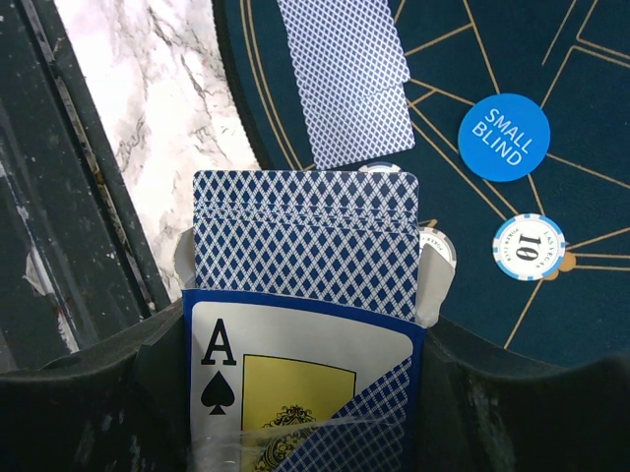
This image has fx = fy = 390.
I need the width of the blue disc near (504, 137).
about 5.0 centimeters
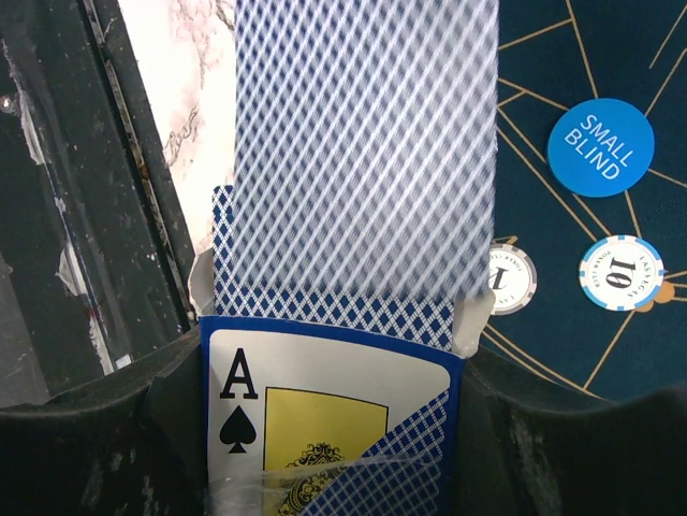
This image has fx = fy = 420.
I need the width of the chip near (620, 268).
about 4.1 centimeters
